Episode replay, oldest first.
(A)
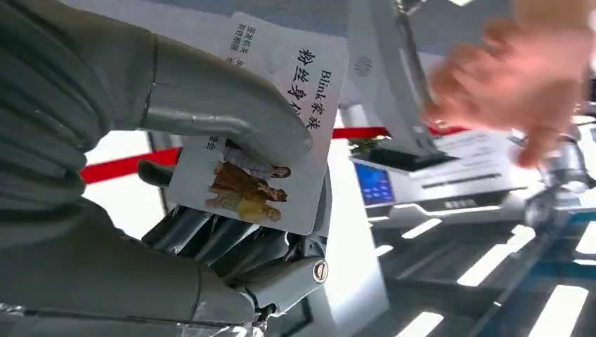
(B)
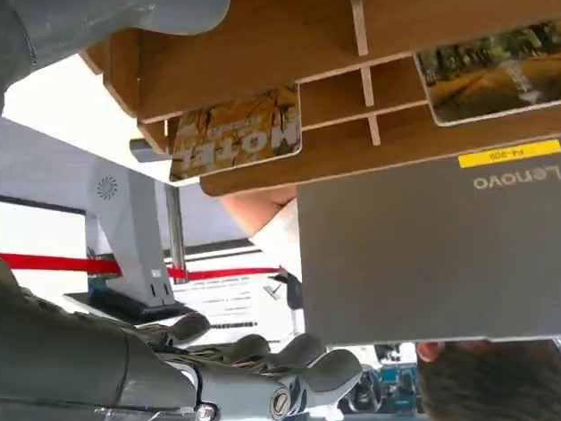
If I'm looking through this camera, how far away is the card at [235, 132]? 0.5 ft.
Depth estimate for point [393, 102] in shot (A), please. 4.5 ft.
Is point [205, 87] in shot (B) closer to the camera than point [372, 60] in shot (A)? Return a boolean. True
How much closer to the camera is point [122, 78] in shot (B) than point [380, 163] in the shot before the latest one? 3.7 ft.
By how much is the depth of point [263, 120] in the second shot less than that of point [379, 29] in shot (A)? 4.1 ft.
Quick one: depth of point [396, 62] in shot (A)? 4.6 ft.
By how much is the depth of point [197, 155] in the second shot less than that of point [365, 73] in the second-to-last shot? 4.3 ft.
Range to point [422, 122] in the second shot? 0.6 ft.
